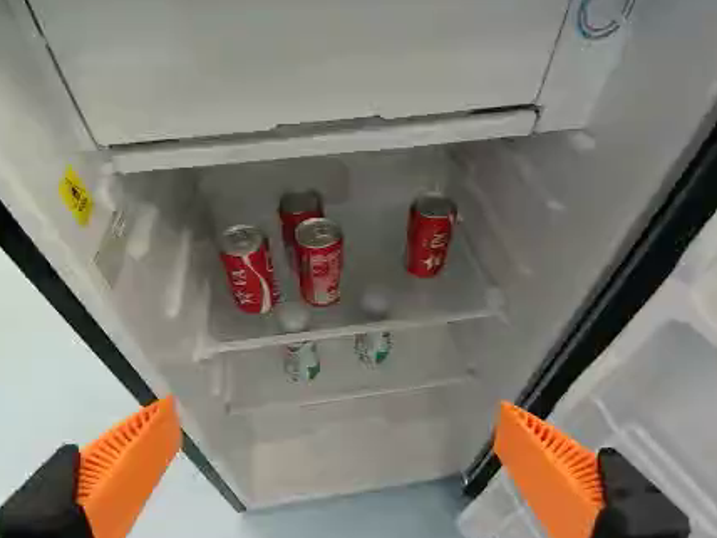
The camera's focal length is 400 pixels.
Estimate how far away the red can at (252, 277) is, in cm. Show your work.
Physical size ≈ 10.8 cm
Edges: (237, 225), (262, 312)
Apparent size = sqrt((262 - 237)^2 + (312 - 225)^2) = 91 px
Distance = focal length * physical size / apparent size = 400 * 10.8 / 91 = 47.5 cm
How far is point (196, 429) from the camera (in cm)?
46.8
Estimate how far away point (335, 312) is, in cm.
53.3
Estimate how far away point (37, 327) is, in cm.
101.8
